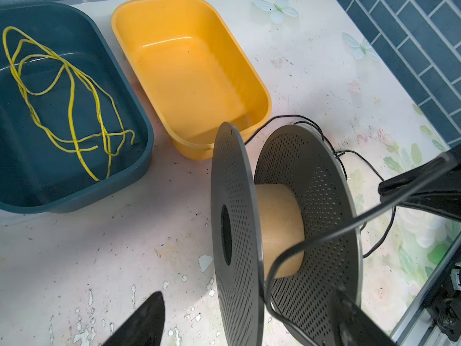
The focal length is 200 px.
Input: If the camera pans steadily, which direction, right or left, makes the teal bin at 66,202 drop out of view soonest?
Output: Right
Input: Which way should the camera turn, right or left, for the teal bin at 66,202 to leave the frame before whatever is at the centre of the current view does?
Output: Right
